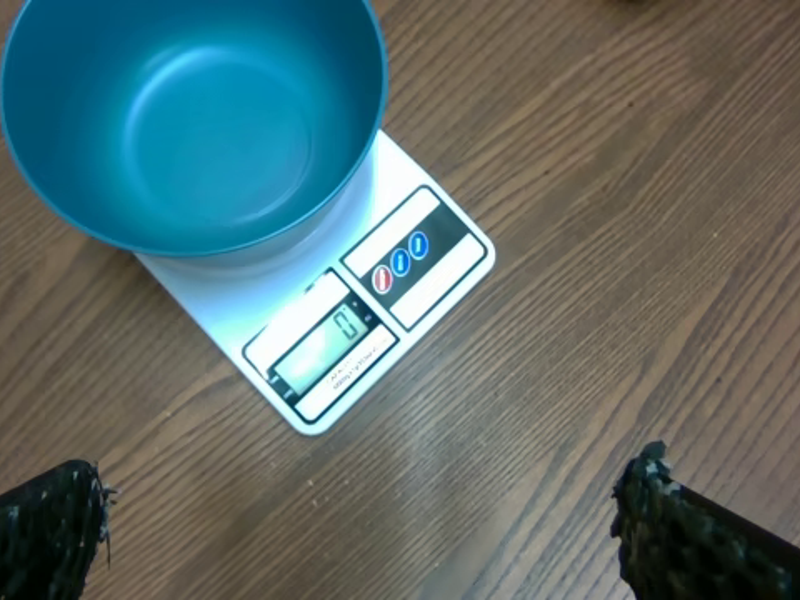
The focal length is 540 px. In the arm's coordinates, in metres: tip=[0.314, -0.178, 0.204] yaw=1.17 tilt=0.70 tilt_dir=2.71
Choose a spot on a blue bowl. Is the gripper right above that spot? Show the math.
Blue bowl: pixel (192, 107)
Spot straight below the gripper: (356, 453)
Error right in the image ≈ -0.092 m
Error up in the image ≈ 0.184 m
Image right, in the arm's axes = (cos(yaw), sin(yaw)) = (cos(1.17), sin(1.17)) = (0.390, 0.921)
Image up, in the arm's axes = (-sin(yaw), cos(yaw)) = (-0.921, 0.390)
Move = error right × image right + error up × image up = -0.092 × (0.390, 0.921) + 0.184 × (-0.921, 0.390) = (-0.205, -0.013) m
New position = tip + move = (0.314, -0.178) + (-0.205, -0.013) = (0.109, -0.191) m
Distance to move = √((-0.205)² + (-0.013)²) = 0.205 m
Lined up (within 0.02 m)? 0.205 ≥ 0.02, so no
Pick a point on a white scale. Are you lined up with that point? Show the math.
White scale: pixel (315, 315)
Spot straight below the gripper: (356, 453)
Error right in the image ≈ -0.022 m
Error up in the image ≈ 0.073 m
Image right, in the arm's axes = (cos(yaw), sin(yaw)) = (cos(1.17), sin(1.17)) = (0.390, 0.921)
Image up, in the arm's axes = (-sin(yaw), cos(yaw)) = (-0.921, 0.390)
Move = error right × image right + error up × image up = -0.022 × (0.390, 0.921) + 0.073 × (-0.921, 0.390) = (-0.076, 0.008) m
New position = tip + move = (0.314, -0.178) + (-0.076, 0.008) = (0.238, -0.170) m
Distance to move = √((-0.076)² + 0.008²) = 0.076 m
Lined up (within 0.02 m)? 0.076 ≥ 0.02, so no
